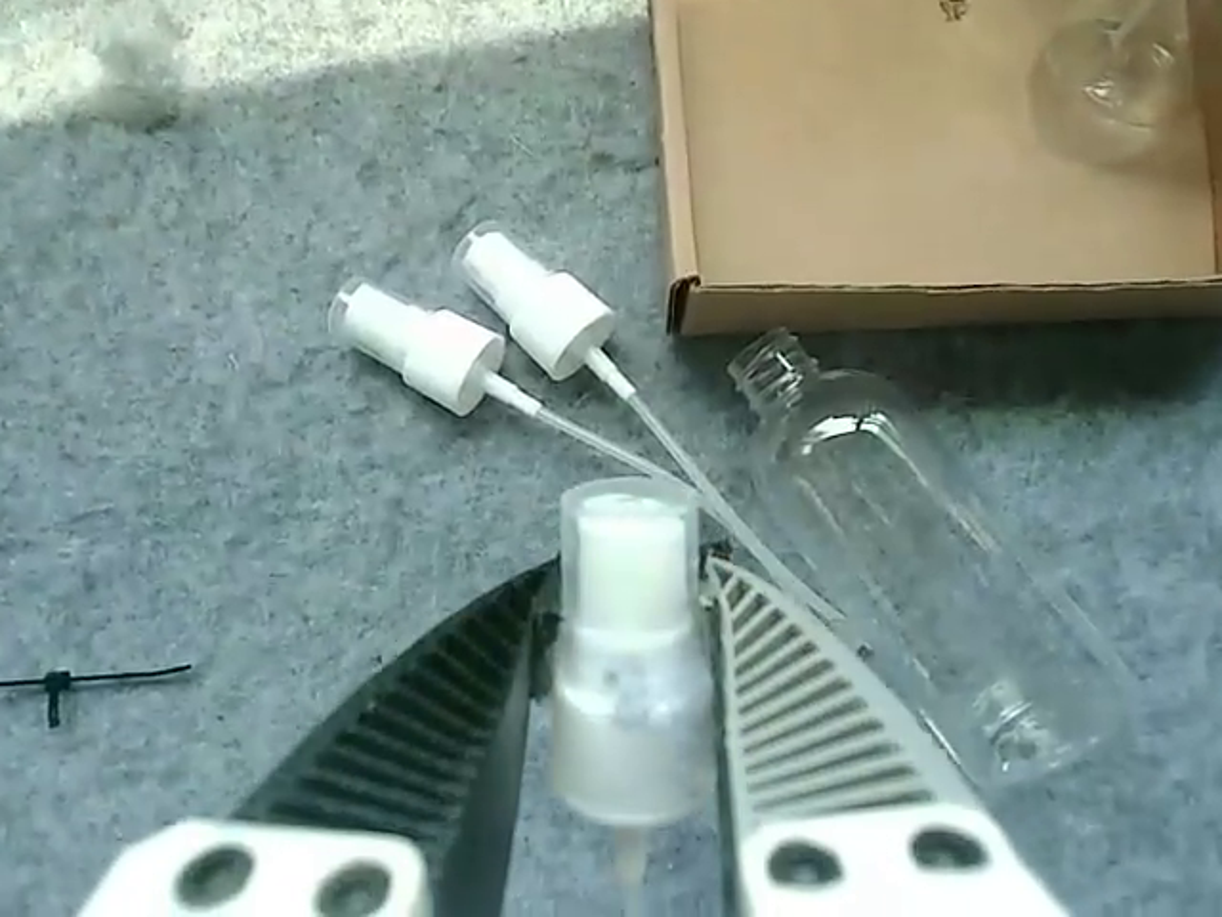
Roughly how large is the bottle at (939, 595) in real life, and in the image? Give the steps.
True size ≈ 12.8 cm
Endpoints: (739, 354), (1075, 757)
Size in pixels = √((1075 − 739)² + (757 − 354)²) = 525 px
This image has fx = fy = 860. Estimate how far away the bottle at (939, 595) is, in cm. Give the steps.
Depth = focal length × true size ÷ size in pixels = 860 × 12.8 ÷ 525 = 21.0 cm
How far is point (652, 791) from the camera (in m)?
0.122
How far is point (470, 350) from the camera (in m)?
0.210
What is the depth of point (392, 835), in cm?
8.1
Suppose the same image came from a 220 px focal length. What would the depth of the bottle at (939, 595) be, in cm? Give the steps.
Depth = focal length × true size ÷ size in pixels = 220 × 12.8 ÷ 525 = 5.4 cm
